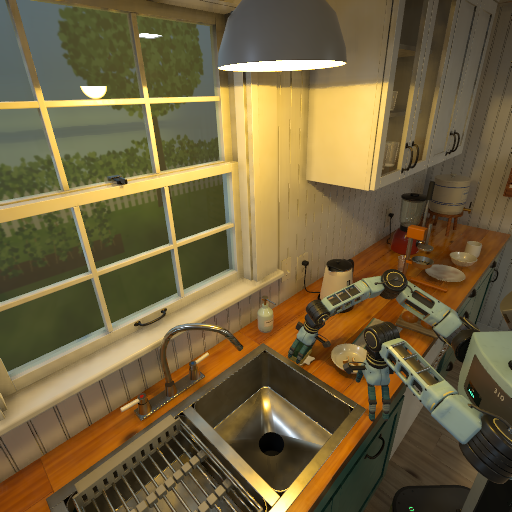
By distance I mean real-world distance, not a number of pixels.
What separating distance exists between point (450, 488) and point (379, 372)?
43.15 inches

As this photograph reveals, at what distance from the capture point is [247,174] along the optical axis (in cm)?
121.8

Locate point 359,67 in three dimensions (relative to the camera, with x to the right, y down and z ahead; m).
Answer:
(0.367, -0.668, 1.153)

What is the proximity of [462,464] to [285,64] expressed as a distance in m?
2.185

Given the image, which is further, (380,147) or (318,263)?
(318,263)

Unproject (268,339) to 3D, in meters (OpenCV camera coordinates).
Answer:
(0.054, 0.358, 1.395)

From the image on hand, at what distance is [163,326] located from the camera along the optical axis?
115.0cm

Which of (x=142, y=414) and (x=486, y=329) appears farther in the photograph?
(x=486, y=329)

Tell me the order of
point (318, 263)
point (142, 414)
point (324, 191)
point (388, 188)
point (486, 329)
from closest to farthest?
1. point (142, 414)
2. point (324, 191)
3. point (318, 263)
4. point (388, 188)
5. point (486, 329)

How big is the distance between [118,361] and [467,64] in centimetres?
202.2

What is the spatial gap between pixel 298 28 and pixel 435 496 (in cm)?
184.6

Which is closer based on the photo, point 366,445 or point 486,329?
point 366,445

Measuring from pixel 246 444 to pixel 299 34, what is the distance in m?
1.225

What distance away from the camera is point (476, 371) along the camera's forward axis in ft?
3.173

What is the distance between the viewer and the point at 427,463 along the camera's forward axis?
5.928 ft

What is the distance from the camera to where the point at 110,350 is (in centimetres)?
104.6

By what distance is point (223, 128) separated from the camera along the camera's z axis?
3.895 feet

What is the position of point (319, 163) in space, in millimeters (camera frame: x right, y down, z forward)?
(273, -398, 1399)

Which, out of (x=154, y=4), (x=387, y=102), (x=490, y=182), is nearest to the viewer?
(x=154, y=4)

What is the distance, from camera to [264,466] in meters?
1.098

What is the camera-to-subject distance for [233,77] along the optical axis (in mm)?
1121

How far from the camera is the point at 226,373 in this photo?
4.016 ft

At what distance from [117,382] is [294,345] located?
62.7 cm
